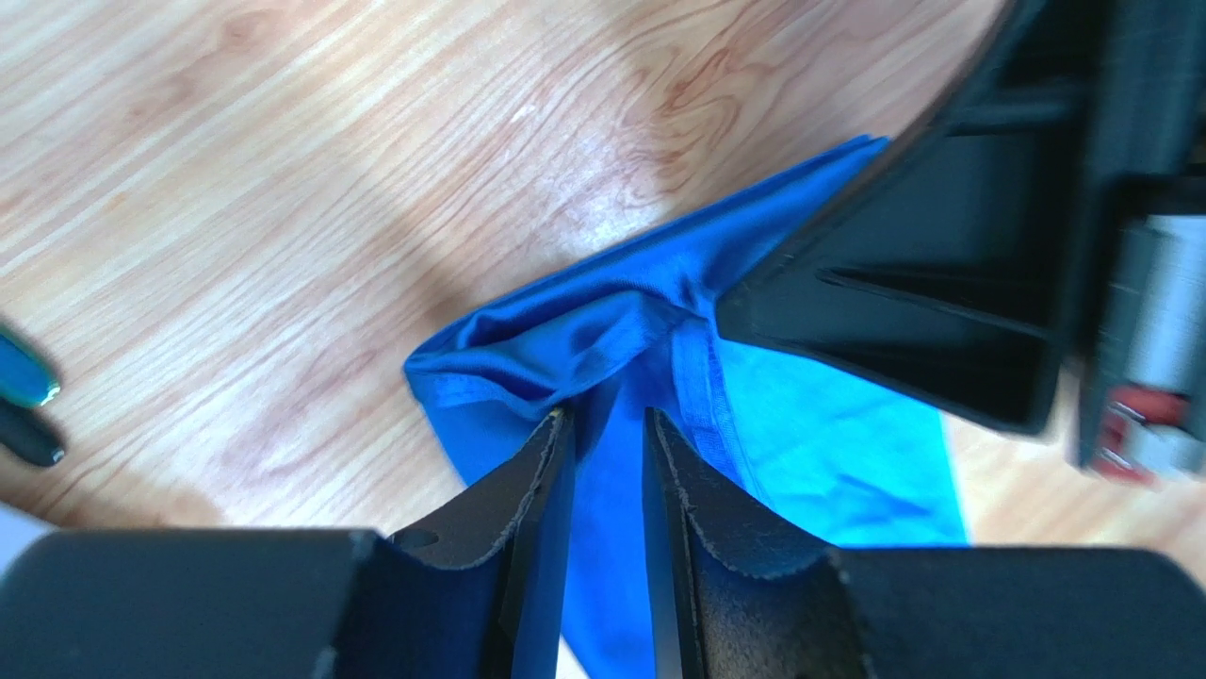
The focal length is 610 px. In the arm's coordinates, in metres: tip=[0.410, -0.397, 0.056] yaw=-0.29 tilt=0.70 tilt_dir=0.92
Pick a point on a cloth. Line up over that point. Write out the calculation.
Cloth: at (596, 340)
Spot straight below the gripper: (583, 393)
Offset right in the image ≈ 0.004 m
Offset up in the image ≈ 0.015 m
Image right, in the arm's axes = (cos(yaw), sin(yaw)) = (cos(-0.29), sin(-0.29)) = (0.958, -0.286)
Image up, in the arm's axes = (-sin(yaw), cos(yaw)) = (0.286, 0.958)
Move = offset right * image right + offset up * image up = 0.004 * (0.958, -0.286) + 0.015 * (0.286, 0.958) = (0.008, 0.013) m
Goal = tip + move = (0.410, -0.397) + (0.008, 0.013) = (0.418, -0.384) m
Distance to move = sqrt(0.008^2 + 0.013^2) = 0.015 m
Already lined up (within 0.02 m)? 0.015 < 0.02, so yes
